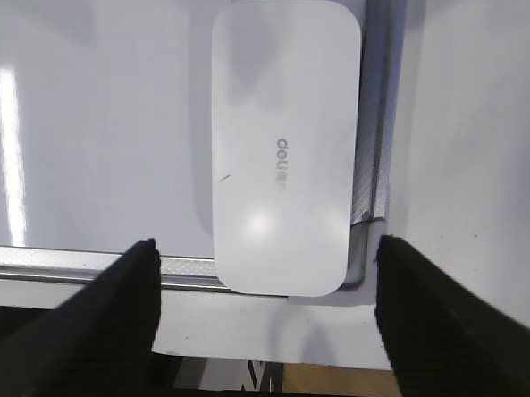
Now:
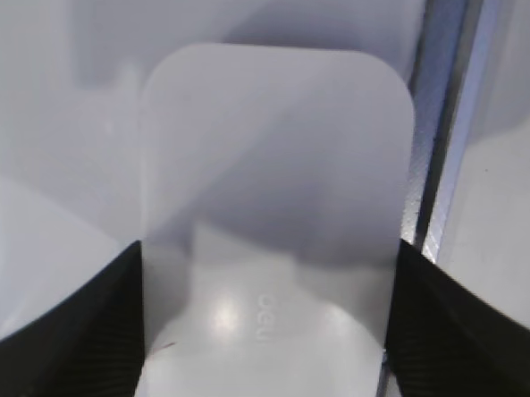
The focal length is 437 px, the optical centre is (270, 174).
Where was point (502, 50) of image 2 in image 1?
[423, 4]
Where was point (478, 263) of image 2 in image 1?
[426, 153]
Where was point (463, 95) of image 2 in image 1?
[396, 30]
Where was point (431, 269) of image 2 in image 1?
on the gripper
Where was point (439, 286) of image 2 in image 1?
on the gripper
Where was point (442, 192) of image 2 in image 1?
[390, 95]
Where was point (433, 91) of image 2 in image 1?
[378, 29]
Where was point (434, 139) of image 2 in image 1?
[382, 60]
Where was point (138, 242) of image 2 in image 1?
on the gripper
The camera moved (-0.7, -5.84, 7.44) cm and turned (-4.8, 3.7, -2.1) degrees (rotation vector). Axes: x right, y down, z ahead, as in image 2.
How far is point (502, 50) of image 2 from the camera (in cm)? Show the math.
Same point in image 1: (423, 4)
Lens distortion: small
Corrected for the turn = (423, 4) rotated by (4.8, -3.7, 2.1) degrees = (404, -30)
Parallax in x = 404 - 502 = -98 px
Pixels from centre = 404 - 270 = 134 px
Depth = (focal length * move right - pixels from centre * move ahead) / parallax = (437 * (-0.7) - 134 * 7.44) / (-98) = (-305.9 - 996.96) / (-98) = -1302.86 / (-98) = 13.3 cm
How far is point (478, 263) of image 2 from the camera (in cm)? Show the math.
Same point in image 1: (426, 153)
Lens distortion: small
Corrected for the turn = (426, 153) rotated by (4.8, -3.7, 2.1) degrees = (397, 122)
Parallax in y = 122 - 263 = -141 px
Pixels from centre = 122 - 174 = -52 px
Depth = (focal length * move down - pixels from centre * move ahead) / parallax = (437 * (-5.84) - (-52) * 7.44) / (-141) = (-2552.08 - (-386.88)) / (-141) = -2165.2 / (-141) = 15.4 cm
